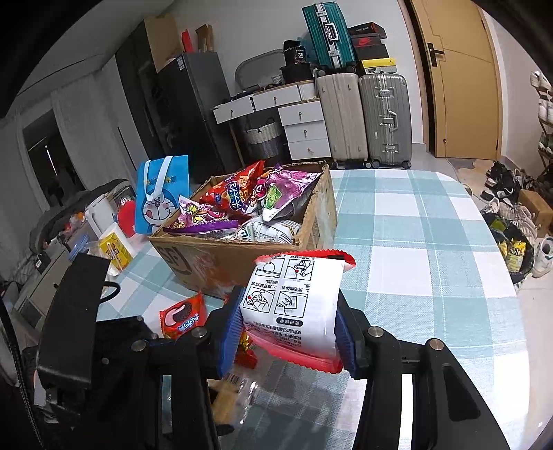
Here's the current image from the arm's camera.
1. Could you tell me how far apart pixel (292, 377) and pixel (387, 372) really are? Round it.
17 cm
2. Could you tell me how far apart pixel (330, 335) and pixel (366, 114) really are? Round it.
182 cm
3. Could you tell me how far apart pixel (120, 316) and pixel (234, 157) really are? Round it.
231 cm
